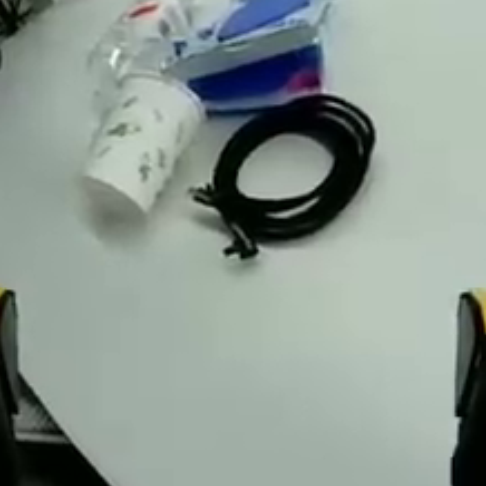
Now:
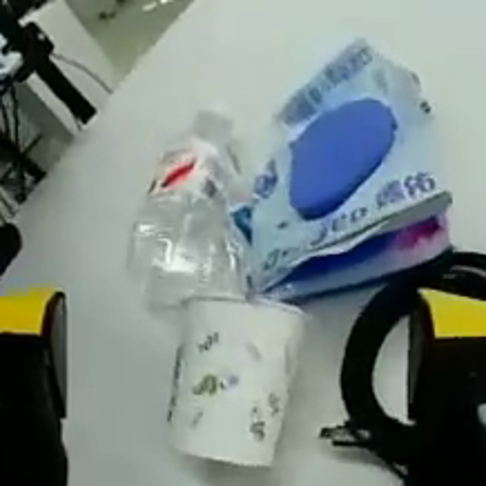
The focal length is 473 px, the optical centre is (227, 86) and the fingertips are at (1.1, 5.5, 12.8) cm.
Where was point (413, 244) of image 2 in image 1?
[298, 89]
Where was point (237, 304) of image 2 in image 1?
[155, 80]
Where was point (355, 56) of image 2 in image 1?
out of view
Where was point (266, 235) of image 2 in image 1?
[190, 50]
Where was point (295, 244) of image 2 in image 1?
[207, 50]
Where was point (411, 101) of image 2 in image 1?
out of view
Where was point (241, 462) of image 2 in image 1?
[126, 193]
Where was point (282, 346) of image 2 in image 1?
[178, 120]
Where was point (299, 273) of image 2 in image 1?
[205, 84]
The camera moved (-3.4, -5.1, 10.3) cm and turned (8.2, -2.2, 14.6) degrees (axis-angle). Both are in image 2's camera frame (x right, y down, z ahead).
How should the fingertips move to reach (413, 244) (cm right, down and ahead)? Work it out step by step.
Match in image 1: (298, 89)
Lens distortion: too large to triangulate
Depth ≈ 23.6 cm
Right of the camera ≈ 10.2 cm
Down from the camera ≈ 8.7 cm
Offset = (right, down, depth) - fingertips = (10.2, 8.7, 23.6) - (1.1, 5.5, 12.8) = (9.1, 3.2, 10.8) cm
Would closing now pinch that exact spot? no
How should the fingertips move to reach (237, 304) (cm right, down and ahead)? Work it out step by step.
Match in image 1: (155, 80)
Lens distortion: too large to triangulate
Depth ≈ 20.5 cm
Right of the camera ≈ 0.4 cm
Down from the camera ≈ 10.2 cm
Offset = (right, down, depth) - fingertips = (0.4, 10.2, 20.5) - (1.1, 5.5, 12.8) = (-0.7, 4.7, 7.7) cm
Would closing now pinch that exact spot? no
